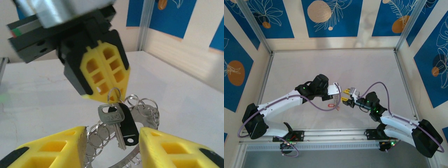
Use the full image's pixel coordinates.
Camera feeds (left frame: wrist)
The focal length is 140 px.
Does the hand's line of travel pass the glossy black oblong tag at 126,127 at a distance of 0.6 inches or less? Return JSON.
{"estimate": false}
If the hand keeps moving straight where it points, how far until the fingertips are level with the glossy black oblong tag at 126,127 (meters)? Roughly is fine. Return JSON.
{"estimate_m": 0.03}
